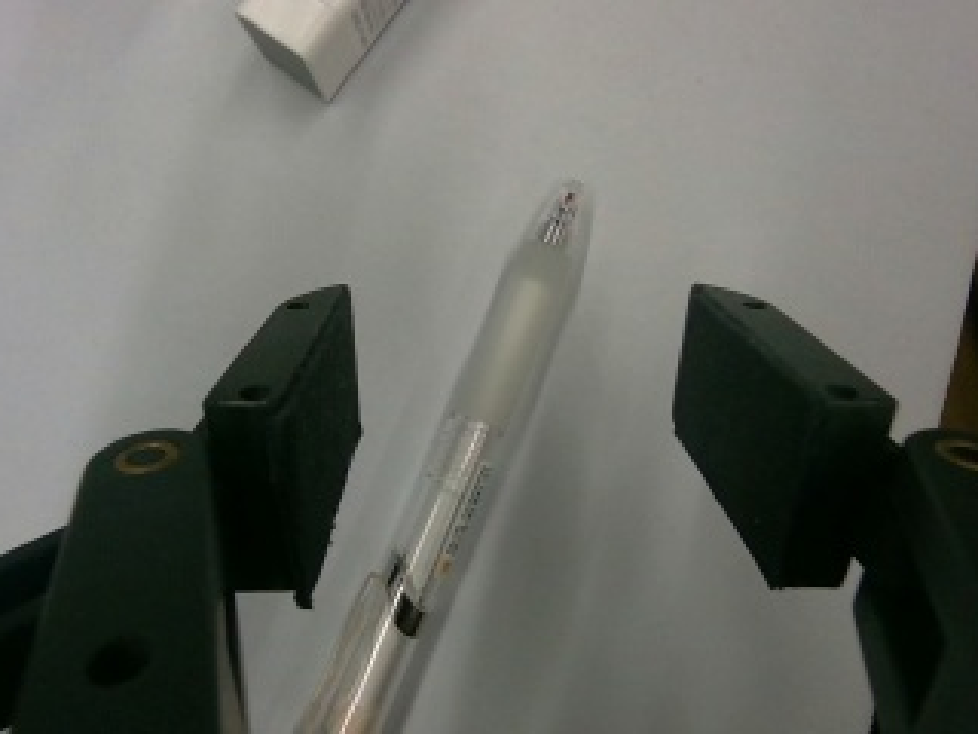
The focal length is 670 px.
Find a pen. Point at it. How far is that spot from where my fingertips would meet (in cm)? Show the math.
Where the fingertips would meet: pixel (503, 338), depth: about 10.8 cm
Pen: pixel (493, 396), depth: about 14.3 cm
Ahead = object depth - fingertip depth = 14.3 - 10.8 = 3.5 cm
Right of the fingertips: about 0.0 cm
Down from the fingertips: about 1.1 cm
Total distance = sqrt(ahead^2 + right^2 + down^2) = sqrt(3.5^2 + 0.0^2 + 1.1^2) = 3.7 cm
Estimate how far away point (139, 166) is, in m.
0.152
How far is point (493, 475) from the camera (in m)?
0.141
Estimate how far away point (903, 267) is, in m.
0.142
